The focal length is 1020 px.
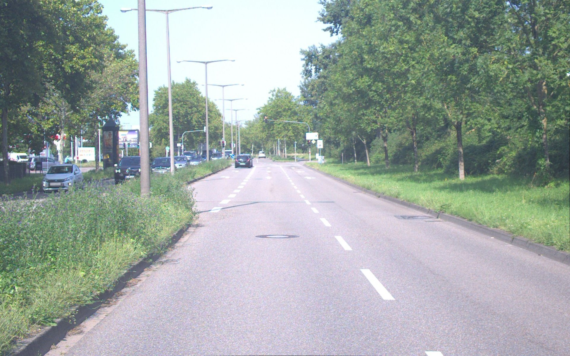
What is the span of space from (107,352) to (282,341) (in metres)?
1.46

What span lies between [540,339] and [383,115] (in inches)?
2056

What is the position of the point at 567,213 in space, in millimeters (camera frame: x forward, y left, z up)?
(21208, -5932, -810)

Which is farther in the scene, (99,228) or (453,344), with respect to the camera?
(99,228)

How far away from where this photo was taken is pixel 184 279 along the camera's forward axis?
42.1 ft

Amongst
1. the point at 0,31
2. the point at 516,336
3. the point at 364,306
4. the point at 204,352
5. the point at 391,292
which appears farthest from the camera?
the point at 0,31

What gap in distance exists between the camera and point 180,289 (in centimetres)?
1189

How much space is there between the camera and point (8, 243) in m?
9.86

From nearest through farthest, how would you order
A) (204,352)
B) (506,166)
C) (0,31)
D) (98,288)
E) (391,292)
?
(204,352) < (98,288) < (391,292) < (0,31) < (506,166)

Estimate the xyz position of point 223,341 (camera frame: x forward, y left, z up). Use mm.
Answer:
(8475, 496, -1381)

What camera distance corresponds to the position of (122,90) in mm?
74253

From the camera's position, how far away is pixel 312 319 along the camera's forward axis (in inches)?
383

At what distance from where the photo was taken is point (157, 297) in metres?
11.2

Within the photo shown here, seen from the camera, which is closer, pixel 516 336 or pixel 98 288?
pixel 516 336

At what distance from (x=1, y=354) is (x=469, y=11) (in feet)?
84.9

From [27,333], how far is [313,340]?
2.38m

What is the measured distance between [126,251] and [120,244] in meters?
1.36

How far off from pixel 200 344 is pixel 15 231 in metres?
2.79

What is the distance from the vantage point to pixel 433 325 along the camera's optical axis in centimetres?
945

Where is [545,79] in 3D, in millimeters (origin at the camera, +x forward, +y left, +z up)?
(29178, -7536, 2700)

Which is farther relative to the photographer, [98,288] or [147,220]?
[147,220]

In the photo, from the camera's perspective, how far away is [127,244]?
42.2 feet

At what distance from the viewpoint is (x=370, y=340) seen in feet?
28.4
